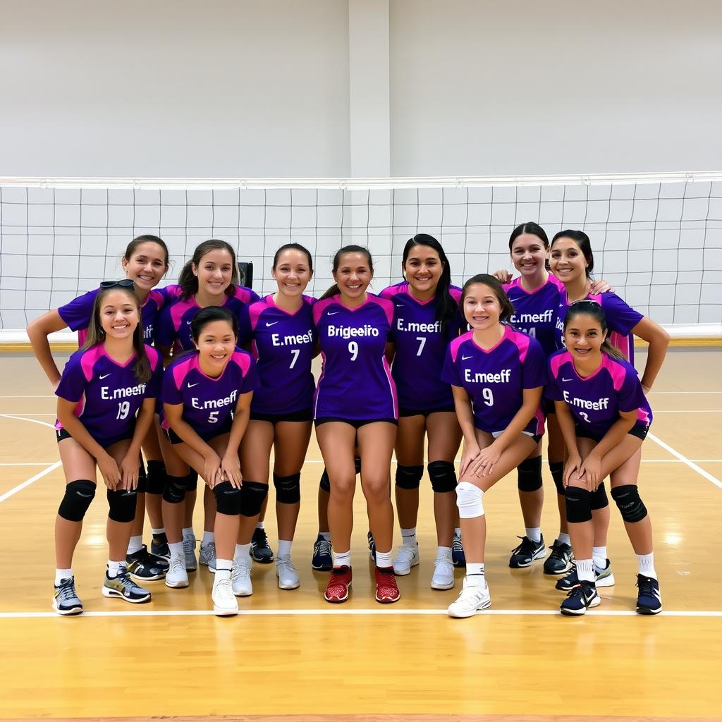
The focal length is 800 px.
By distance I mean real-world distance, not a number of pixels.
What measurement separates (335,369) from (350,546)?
781 millimetres

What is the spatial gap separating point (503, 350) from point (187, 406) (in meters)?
1.31

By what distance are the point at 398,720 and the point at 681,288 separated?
957cm

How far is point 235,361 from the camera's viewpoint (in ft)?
10.7

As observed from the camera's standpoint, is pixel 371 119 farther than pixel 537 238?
Yes

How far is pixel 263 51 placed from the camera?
1048 cm

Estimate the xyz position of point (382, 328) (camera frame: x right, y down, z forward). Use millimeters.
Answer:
(93, -141, 3447)

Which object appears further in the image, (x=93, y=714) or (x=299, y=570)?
(x=299, y=570)

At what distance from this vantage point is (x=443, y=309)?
3.49 meters

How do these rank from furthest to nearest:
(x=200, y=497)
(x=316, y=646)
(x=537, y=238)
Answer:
(x=200, y=497)
(x=537, y=238)
(x=316, y=646)

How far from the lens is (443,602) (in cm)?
322

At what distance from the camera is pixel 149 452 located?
3633mm

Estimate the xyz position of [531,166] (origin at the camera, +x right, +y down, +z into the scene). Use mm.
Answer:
(2274, -2595, 10688)

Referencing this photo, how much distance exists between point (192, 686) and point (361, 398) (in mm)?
1332

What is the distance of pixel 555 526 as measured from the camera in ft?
13.7

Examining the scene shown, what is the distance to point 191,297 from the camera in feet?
11.7

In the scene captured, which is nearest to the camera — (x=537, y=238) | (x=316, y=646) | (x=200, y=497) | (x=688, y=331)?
(x=316, y=646)

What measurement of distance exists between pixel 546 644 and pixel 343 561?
890mm

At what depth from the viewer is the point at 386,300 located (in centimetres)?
354

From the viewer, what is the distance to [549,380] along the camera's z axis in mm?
3252

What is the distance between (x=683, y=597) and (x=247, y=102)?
29.4ft

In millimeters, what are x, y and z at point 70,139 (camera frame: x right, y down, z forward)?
(-3836, -2922, 10578)

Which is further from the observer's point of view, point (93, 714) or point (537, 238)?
point (537, 238)
